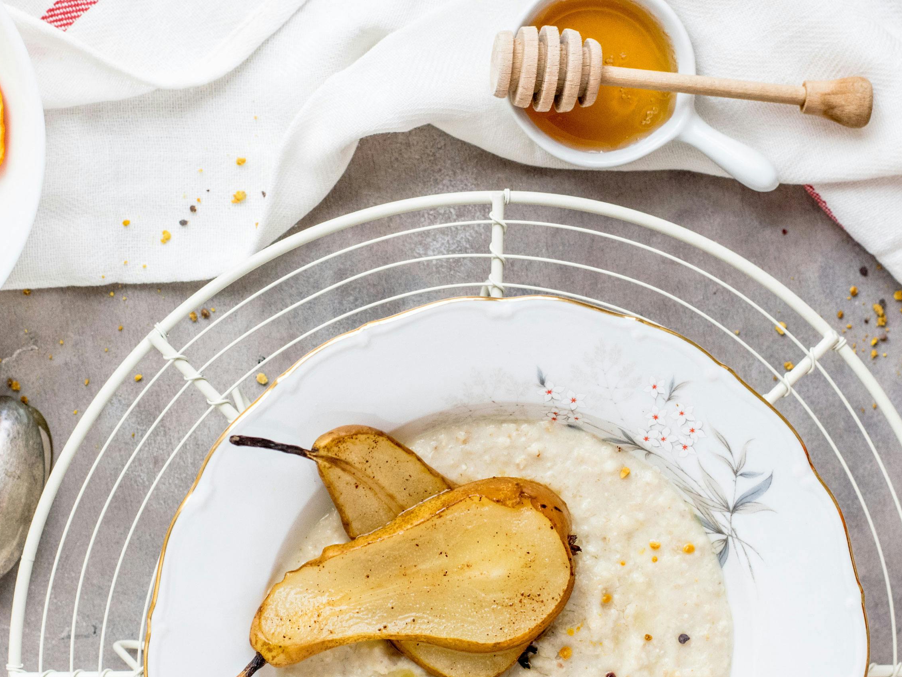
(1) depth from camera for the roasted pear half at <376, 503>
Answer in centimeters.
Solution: ~34.2 centimeters
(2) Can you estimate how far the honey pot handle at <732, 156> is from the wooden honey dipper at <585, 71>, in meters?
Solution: ~0.059 meters
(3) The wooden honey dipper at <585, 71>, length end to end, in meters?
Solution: ~0.124 meters
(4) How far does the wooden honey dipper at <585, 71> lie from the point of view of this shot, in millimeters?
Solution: ~364 millimeters
